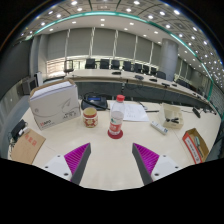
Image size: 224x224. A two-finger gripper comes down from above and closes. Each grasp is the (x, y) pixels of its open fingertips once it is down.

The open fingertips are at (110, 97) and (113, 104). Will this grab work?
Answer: No

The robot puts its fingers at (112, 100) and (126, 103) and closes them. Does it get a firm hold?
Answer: Yes

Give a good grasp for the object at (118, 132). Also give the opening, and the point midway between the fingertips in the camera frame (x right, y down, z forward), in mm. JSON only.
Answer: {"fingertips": [[113, 102], [126, 103]], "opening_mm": 57, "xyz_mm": [31, -38, 376]}

